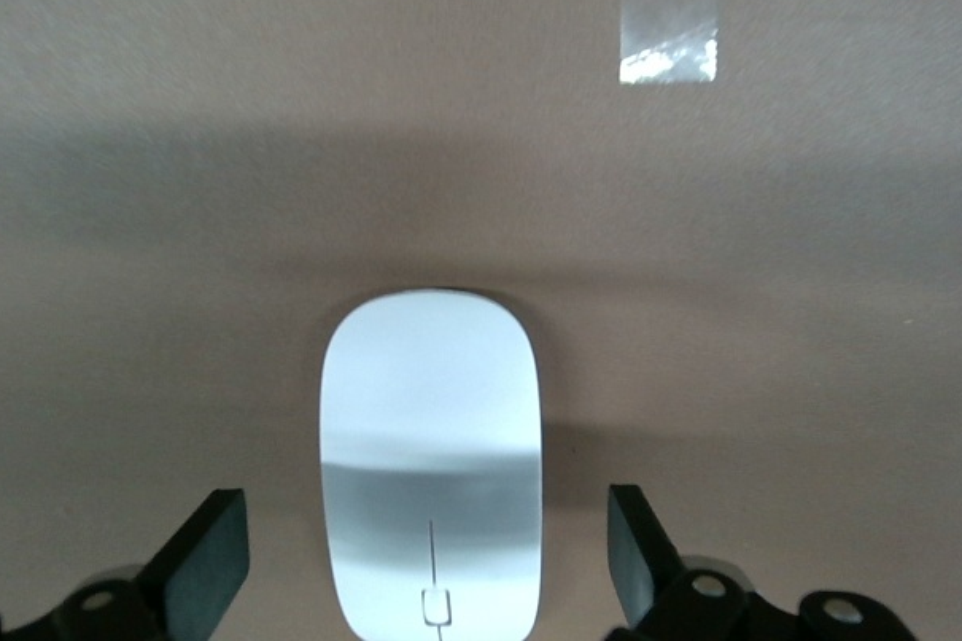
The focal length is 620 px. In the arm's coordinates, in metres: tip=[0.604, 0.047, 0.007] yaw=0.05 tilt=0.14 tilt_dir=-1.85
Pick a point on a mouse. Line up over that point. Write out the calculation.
Mouse: pixel (430, 411)
Where the gripper would land: (431, 494)
Offset right in the image ≈ 0.000 m
Offset up in the image ≈ 0.023 m
Image right, in the arm's axes = (cos(yaw), sin(yaw)) = (cos(0.05), sin(0.05)) = (0.999, 0.050)
Image up, in the arm's axes = (-sin(yaw), cos(yaw)) = (-0.050, 0.999)
Move = offset right · image right + offset up · image up = 0.000 · (0.999, 0.050) + 0.023 · (-0.050, 0.999) = (-0.001, 0.023) m
Target = tip + move = (0.604, 0.047) + (-0.001, 0.023) = (0.603, 0.070) m
Distance to move = √((-0.001)² + 0.023²) = 0.023 m
Lined up to begin with (within 0.02 m)? 0.023 ≥ 0.02, so no
